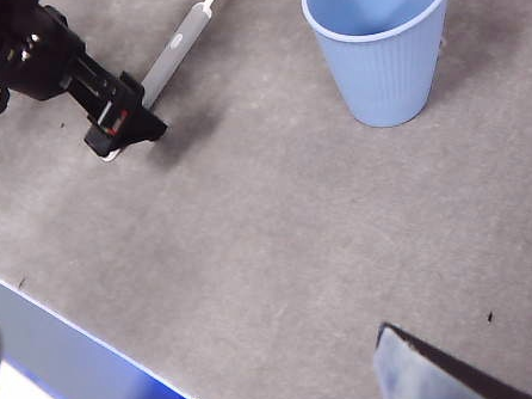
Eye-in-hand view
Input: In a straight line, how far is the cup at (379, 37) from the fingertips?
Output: 22.5cm
